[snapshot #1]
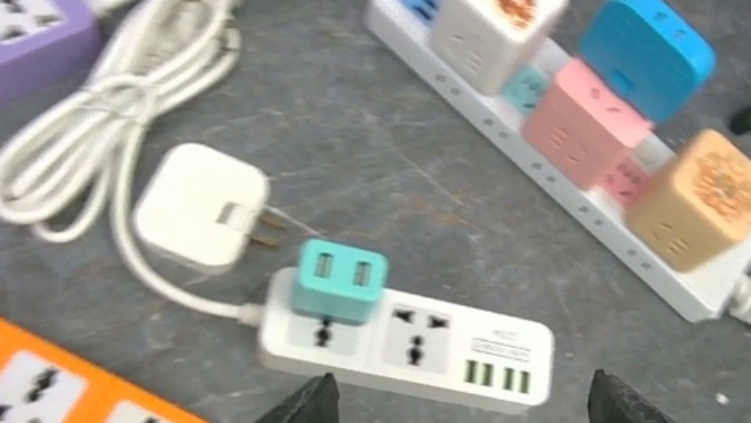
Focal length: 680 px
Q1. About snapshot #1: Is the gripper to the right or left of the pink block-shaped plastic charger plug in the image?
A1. left

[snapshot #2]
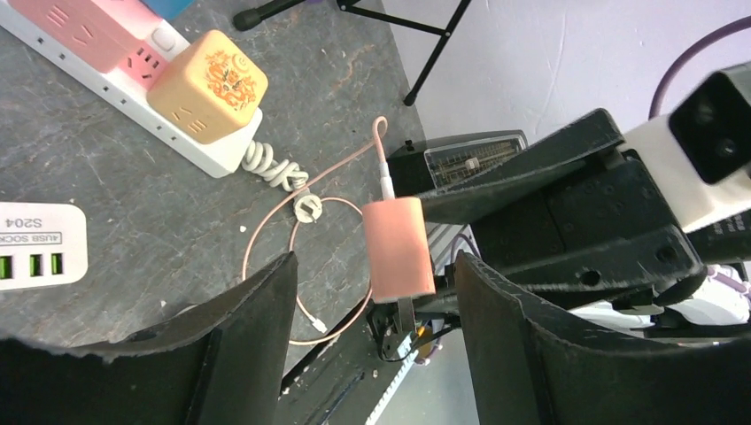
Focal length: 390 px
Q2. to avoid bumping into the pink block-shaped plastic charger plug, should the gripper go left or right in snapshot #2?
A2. right

